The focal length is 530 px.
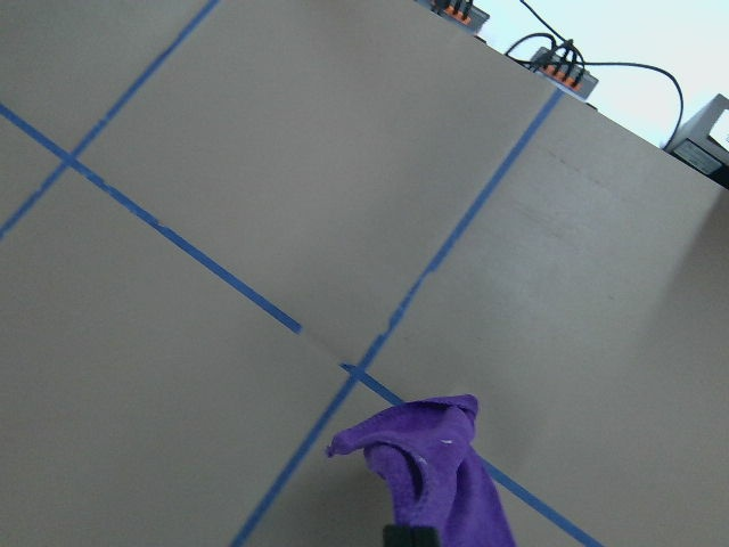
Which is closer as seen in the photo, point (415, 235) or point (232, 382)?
point (232, 382)

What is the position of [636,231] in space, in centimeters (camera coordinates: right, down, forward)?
(29.2, -4.3, 56.8)

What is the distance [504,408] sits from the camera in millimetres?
521

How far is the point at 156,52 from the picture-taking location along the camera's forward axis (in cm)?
63.0

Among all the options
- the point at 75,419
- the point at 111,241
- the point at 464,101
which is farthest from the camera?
the point at 464,101

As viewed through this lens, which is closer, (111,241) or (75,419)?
(75,419)

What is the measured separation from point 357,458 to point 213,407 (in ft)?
0.493

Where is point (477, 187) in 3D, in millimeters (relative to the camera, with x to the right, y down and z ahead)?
(124, -93, 583)

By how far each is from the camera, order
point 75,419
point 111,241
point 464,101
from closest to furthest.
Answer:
point 75,419 → point 111,241 → point 464,101

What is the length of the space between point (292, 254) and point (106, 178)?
22.9cm

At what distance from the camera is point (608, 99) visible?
2.208 ft

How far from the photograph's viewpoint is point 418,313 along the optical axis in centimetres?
54.6

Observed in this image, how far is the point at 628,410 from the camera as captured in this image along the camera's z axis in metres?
0.519

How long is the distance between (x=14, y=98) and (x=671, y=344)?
0.779 m

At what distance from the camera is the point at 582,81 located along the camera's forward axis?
660 mm

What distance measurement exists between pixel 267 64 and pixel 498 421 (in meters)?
0.477

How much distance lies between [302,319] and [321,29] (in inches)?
14.01

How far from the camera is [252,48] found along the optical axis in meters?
0.631

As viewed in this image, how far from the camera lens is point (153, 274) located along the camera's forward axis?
21.99 inches

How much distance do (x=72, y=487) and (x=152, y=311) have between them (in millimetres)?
181

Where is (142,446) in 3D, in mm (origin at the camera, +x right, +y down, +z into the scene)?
(-217, 170, 513)

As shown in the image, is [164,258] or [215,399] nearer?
[215,399]

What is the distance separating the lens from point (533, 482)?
0.503 m
